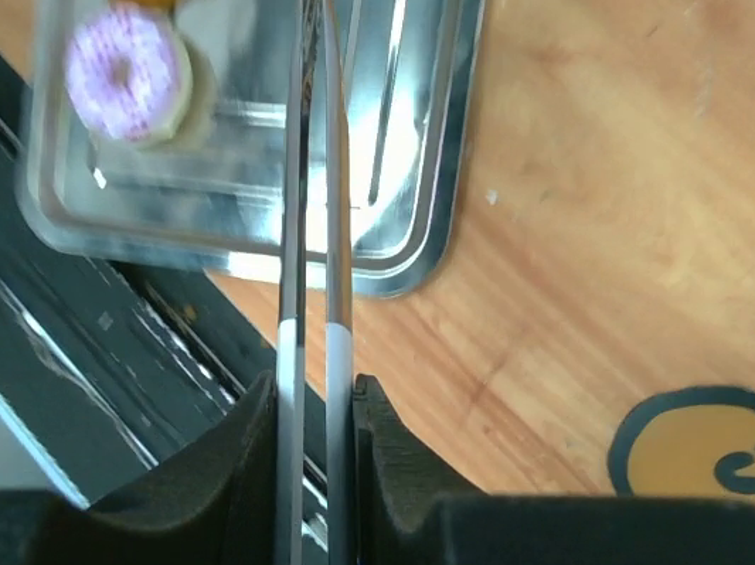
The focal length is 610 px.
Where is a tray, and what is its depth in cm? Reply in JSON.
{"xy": [173, 204], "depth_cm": 34.7}
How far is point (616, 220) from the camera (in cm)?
28.6
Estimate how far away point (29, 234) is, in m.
0.38
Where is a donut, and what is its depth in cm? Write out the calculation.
Position in the image: (128, 70)
Edge pixels: (65, 72), (191, 72)
Apparent size = 191 - 65 = 126 px
Actual size: about 6.9 cm
Distance = focal length * actual size / apparent size = 610 * 6.9 / 126 = 33.4 cm
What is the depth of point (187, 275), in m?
0.36
